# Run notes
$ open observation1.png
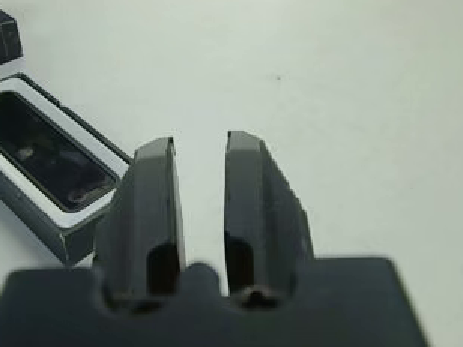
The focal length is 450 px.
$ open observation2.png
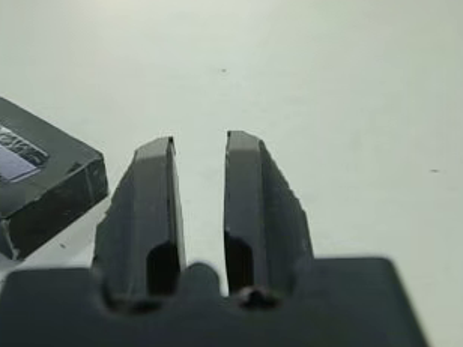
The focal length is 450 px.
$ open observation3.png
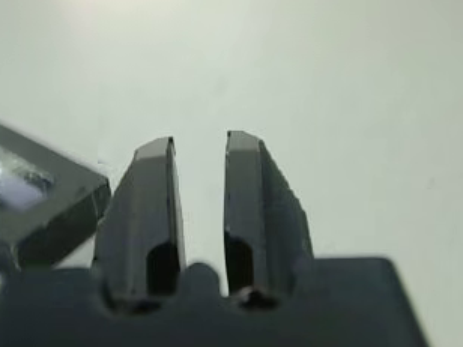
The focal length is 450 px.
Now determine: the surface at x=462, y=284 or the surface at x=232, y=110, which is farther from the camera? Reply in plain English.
For the surface at x=462, y=284 versus the surface at x=232, y=110, the deeper object is the surface at x=232, y=110.
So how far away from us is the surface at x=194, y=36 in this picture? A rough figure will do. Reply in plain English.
As far as I can tell, the surface at x=194, y=36 is 40 cm from the camera.
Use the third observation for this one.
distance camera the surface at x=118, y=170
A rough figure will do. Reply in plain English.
The camera sees the surface at x=118, y=170 at a depth of 25 cm.
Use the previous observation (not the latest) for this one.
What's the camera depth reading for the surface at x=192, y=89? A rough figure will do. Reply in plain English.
The camera is separated from the surface at x=192, y=89 by 30 cm.
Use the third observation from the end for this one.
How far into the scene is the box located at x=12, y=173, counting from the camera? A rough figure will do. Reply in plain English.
The box located at x=12, y=173 appears at a camera distance of 19 cm.
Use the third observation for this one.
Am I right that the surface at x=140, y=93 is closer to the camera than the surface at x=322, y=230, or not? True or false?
False
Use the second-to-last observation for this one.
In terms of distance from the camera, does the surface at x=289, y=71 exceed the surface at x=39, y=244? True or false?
True
